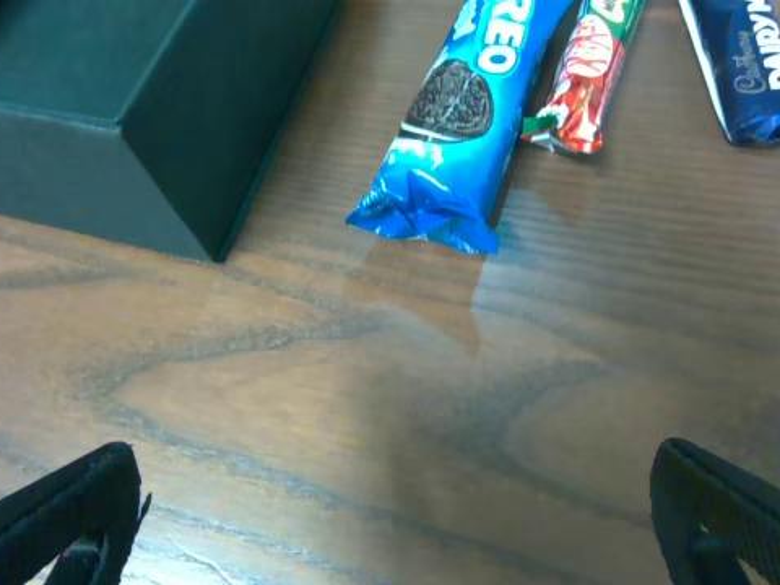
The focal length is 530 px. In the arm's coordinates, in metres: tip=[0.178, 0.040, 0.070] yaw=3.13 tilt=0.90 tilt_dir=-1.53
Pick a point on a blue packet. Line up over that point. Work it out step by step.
Blue packet: pixel (751, 72)
Spot straight below the gripper: (403, 516)
Error right in the image ≈ 0.146 m
Error up in the image ≈ 0.168 m
Image right, in the arm's axes = (cos(yaw), sin(yaw)) = (cos(3.13), sin(3.13)) = (-1.000, 0.012)
Image up, in the arm's axes = (-sin(yaw), cos(yaw)) = (-0.012, -1.000)
Move = error right * image right + error up * image up = 0.146 * (-1.000, 0.012) + 0.168 * (-0.012, -1.000) = (-0.148, -0.166) m
Goal = tip + move = (0.178, 0.040) + (-0.148, -0.166) = (0.030, -0.126) m
Distance to move = sqrt((-0.148)^2 + (-0.166)^2) = 0.222 m
Lined up before the move (within 0.02 m)? 0.222 >= 0.02, so no
